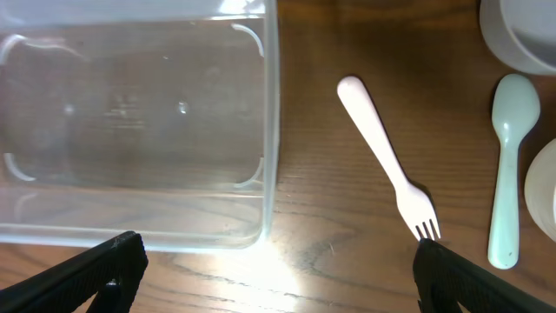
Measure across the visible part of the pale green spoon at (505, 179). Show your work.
Actual size ≈ 15.6 cm
Opposite edges: (493, 265), (521, 75)
Apparent size = √((521 - 493)² + (265 - 75)²) = 192 px
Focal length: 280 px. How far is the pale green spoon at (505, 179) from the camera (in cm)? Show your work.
Depth = focal length · actual size / apparent size = 280 · 15.6 / 192 = 22.8 cm
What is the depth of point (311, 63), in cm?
24.4
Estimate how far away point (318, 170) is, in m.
0.253
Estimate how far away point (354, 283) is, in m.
0.259
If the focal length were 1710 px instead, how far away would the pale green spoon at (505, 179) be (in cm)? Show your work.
Depth = focal length · actual size / apparent size = 1710 · 15.6 / 192 = 138.9 cm
